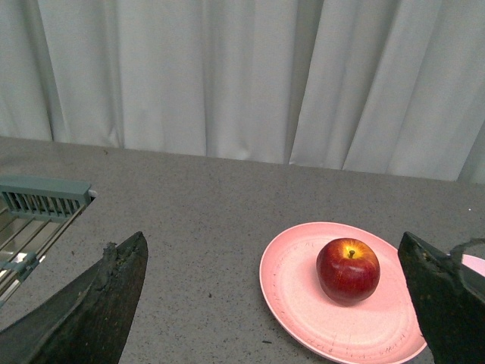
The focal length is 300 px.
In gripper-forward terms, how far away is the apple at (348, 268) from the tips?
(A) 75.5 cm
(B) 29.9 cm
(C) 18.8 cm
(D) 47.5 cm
(C)
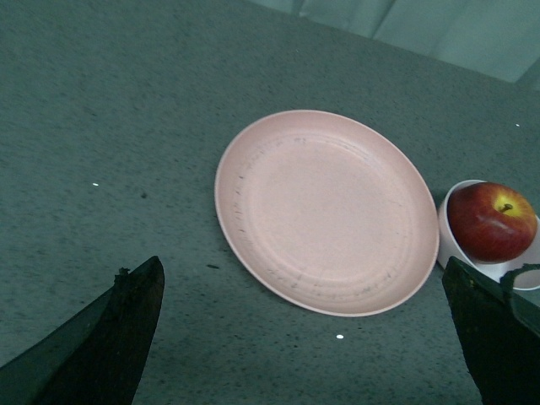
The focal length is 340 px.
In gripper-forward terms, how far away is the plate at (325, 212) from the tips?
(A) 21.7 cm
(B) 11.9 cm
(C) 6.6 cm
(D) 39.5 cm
(A)
